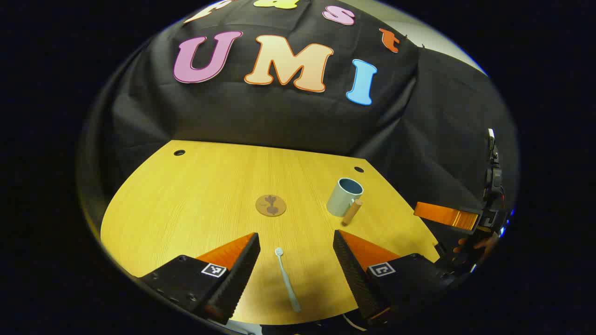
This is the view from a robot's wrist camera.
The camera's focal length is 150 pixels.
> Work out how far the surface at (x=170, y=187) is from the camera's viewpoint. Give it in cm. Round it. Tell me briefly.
Roughly 32 cm.
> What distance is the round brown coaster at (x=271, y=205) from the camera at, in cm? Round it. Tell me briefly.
Its depth is about 39 cm.
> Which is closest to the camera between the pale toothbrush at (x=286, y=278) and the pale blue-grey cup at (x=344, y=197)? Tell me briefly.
Pretty sure it's the pale toothbrush.
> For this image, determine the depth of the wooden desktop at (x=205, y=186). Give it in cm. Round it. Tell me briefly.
Around 38 cm.
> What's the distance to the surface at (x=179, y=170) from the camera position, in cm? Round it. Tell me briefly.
Looks like 40 cm.
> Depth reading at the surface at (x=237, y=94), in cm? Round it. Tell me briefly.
That's 50 cm.
